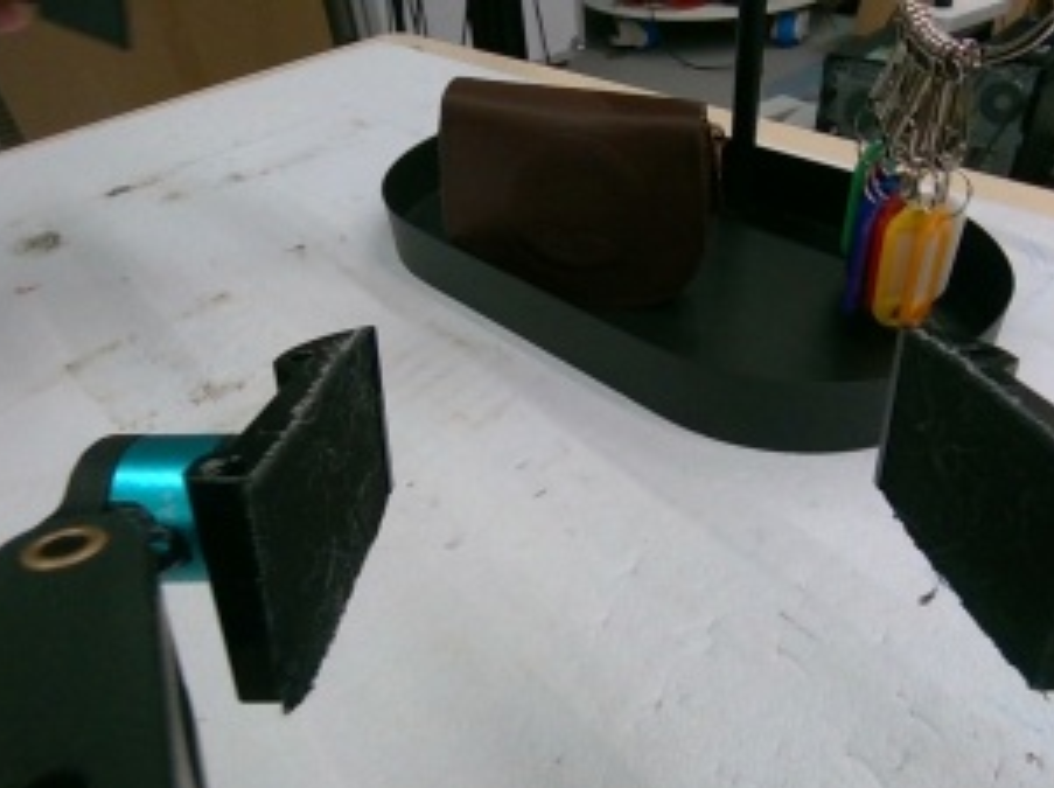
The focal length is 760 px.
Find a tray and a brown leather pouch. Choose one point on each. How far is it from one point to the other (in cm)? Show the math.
Tray: at (807, 358), depth ≈ 28.7 cm
Brown leather pouch: at (576, 166), depth ≈ 27.8 cm
Offset across the image ≈ 11.2 cm
Depth offset = 28.7 - 27.8 = 0.9 cm
Straight-line distance = √(offset across the image² + depth offset²) = √(11.2² + 0.9²) = 11.2 cm
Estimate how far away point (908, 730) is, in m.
0.180
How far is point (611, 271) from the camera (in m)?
0.304
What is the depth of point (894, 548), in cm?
22.0
